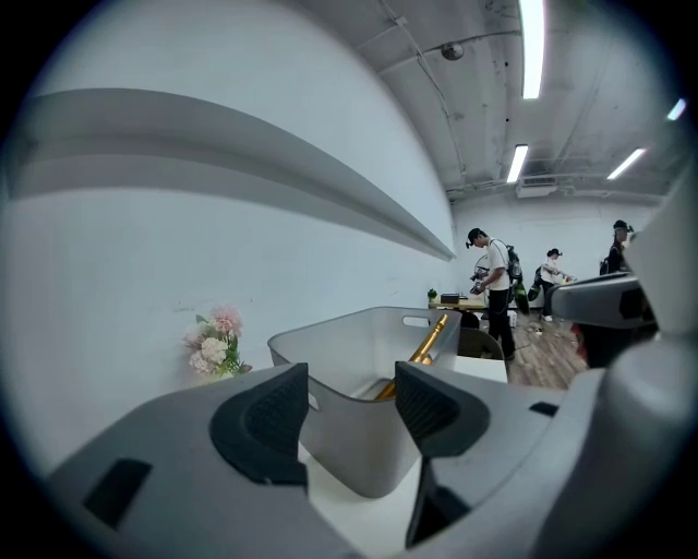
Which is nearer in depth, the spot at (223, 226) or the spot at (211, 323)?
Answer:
The spot at (211, 323) is the nearer one.
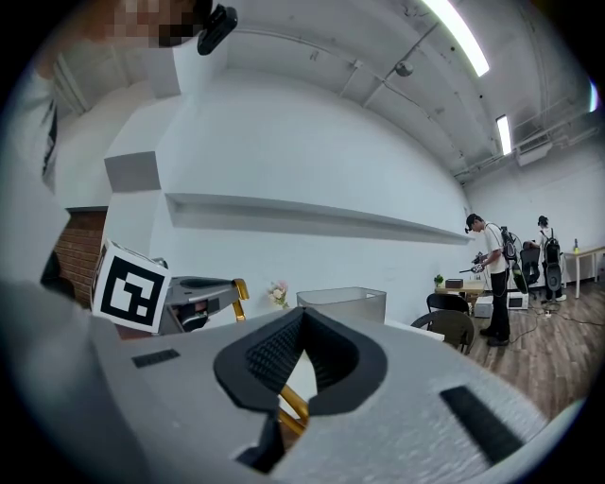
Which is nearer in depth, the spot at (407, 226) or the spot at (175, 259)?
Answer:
The spot at (175, 259) is the nearer one.
